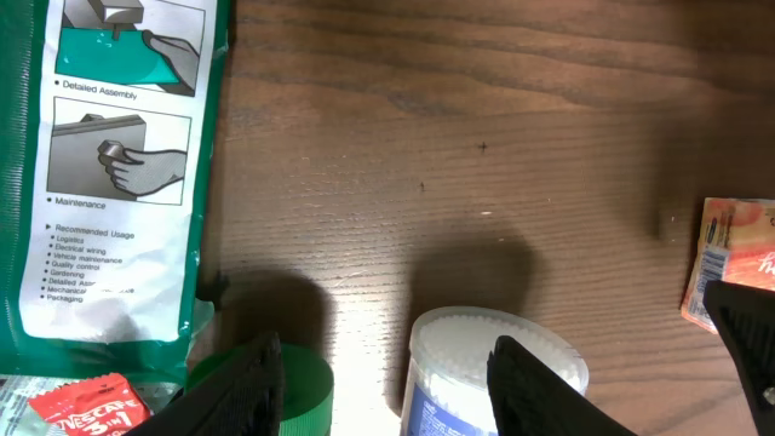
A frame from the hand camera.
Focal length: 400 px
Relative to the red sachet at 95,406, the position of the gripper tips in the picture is higher.
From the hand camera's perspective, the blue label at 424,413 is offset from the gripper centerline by 3.0 inches down.
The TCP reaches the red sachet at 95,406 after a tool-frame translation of 4.8 inches to the left, 2.7 inches down and 1.6 inches forward.
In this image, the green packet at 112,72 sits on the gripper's left.
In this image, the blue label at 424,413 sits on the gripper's right.
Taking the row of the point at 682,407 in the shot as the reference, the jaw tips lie above it.
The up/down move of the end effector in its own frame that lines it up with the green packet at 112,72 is 2.2 inches up.
